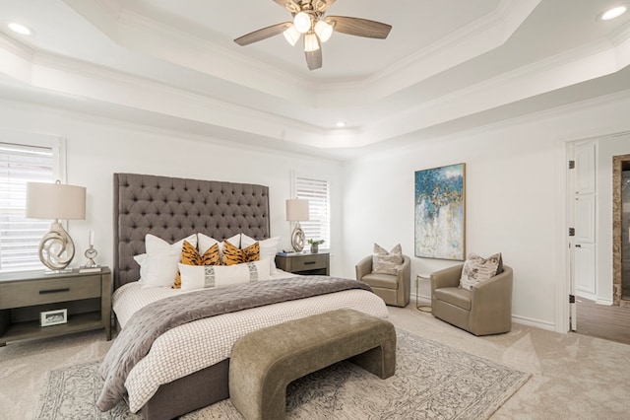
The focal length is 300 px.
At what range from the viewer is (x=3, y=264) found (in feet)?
9.35

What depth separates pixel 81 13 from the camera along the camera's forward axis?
2.01 metres

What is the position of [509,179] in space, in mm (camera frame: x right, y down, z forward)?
(2343, -362, 3562)

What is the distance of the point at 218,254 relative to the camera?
324 cm

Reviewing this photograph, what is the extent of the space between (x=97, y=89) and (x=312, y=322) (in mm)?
2959

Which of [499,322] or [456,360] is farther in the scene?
[499,322]

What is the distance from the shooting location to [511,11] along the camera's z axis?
2.29 m

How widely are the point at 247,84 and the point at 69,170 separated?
2103mm

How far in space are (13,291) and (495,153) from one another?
5140 millimetres

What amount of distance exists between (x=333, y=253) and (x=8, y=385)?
418cm

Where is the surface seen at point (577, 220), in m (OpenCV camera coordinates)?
(4.31, 0.17, 4.85)

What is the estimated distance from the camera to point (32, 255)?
2.96 meters

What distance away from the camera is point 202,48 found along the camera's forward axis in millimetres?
2785

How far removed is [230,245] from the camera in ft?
11.0

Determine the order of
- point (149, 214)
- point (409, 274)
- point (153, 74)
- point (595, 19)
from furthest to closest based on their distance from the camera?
point (409, 274), point (149, 214), point (153, 74), point (595, 19)

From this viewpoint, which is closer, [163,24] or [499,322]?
[163,24]

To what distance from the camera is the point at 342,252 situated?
5566mm

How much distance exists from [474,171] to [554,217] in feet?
3.34

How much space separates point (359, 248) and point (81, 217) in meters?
3.94

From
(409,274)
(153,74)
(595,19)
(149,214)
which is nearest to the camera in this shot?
(595,19)

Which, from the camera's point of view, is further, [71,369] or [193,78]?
[193,78]

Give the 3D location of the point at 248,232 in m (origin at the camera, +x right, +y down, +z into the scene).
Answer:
(-0.93, 0.31, 4.13)

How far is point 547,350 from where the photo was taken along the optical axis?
2711 millimetres
